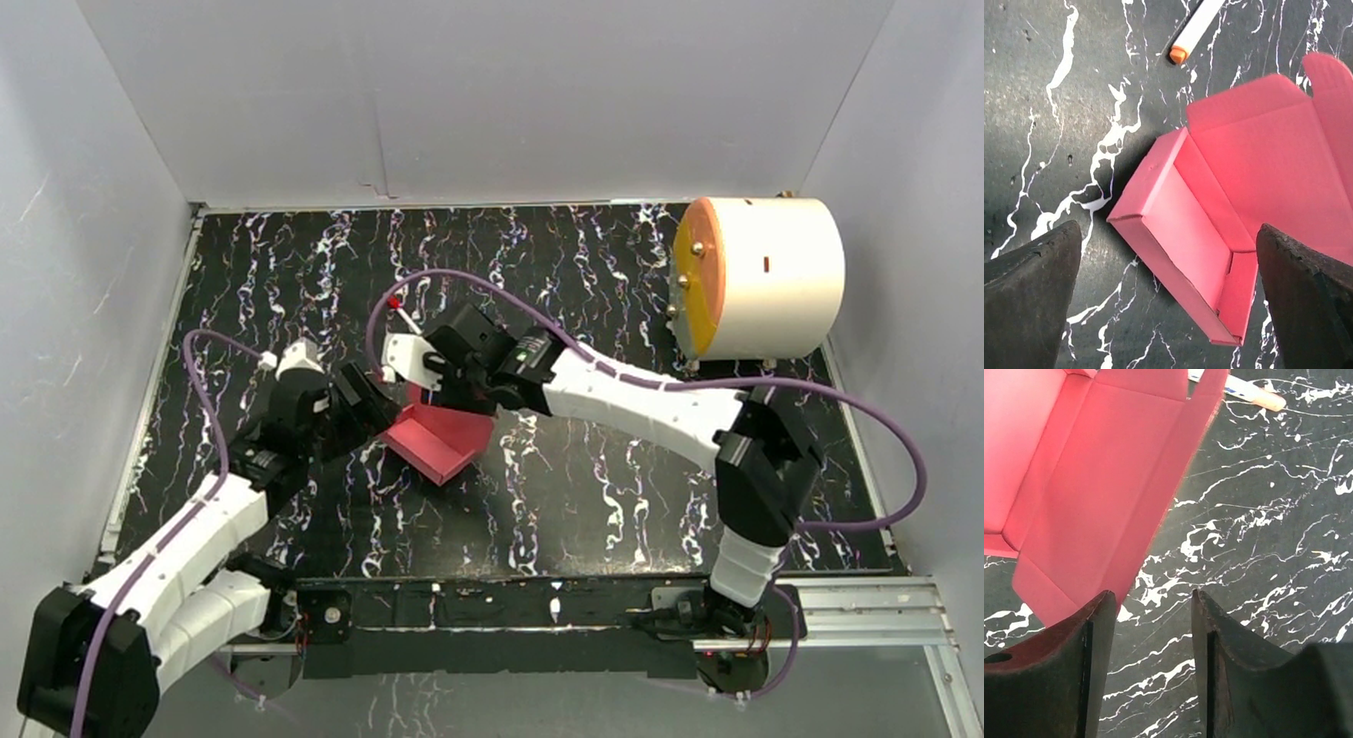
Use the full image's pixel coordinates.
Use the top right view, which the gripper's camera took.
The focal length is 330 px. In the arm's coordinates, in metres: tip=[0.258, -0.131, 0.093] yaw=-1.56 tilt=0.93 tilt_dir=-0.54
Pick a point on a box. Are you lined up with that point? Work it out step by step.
Box: at (1254, 169)
Where the gripper would land if lowered vertically: (1137, 216)
Gap right in the picture ≈ 0.082 m
Gap up in the picture ≈ 0.021 m
Picture right, in the arm's axes = (cos(yaw), sin(yaw)) = (cos(-1.56), sin(-1.56)) = (0.011, -1.000)
Picture up, in the arm's axes = (-sin(yaw), cos(yaw)) = (1.000, 0.011)
Move = gap right × picture right + gap up × picture up = 0.082 × (0.011, -1.000) + 0.021 × (1.000, 0.011) = (0.022, -0.082) m
New position = tip + move = (0.258, -0.131) + (0.022, -0.082) = (0.280, -0.213) m
Length of the move = √(0.022² + (-0.082)²) = 0.085 m
Lined up (within 0.02 m)? 0.085 ≥ 0.02, so no
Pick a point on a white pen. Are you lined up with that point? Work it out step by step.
White pen: at (1196, 26)
Where the gripper would land if lowered vertically: (1137, 216)
Gap right in the picture ≈ 0.068 m
Gap up in the picture ≈ 0.117 m
Picture right, in the arm's axes = (cos(yaw), sin(yaw)) = (cos(-1.56), sin(-1.56)) = (0.011, -1.000)
Picture up, in the arm's axes = (-sin(yaw), cos(yaw)) = (1.000, 0.011)
Move = gap right × picture right + gap up × picture up = 0.068 × (0.011, -1.000) + 0.117 × (1.000, 0.011) = (0.118, -0.067) m
New position = tip + move = (0.258, -0.131) + (0.118, -0.067) = (0.376, -0.198) m
Length of the move = √(0.118² + (-0.067)²) = 0.136 m
Lined up (within 0.02 m)? 0.136 ≥ 0.02, so no
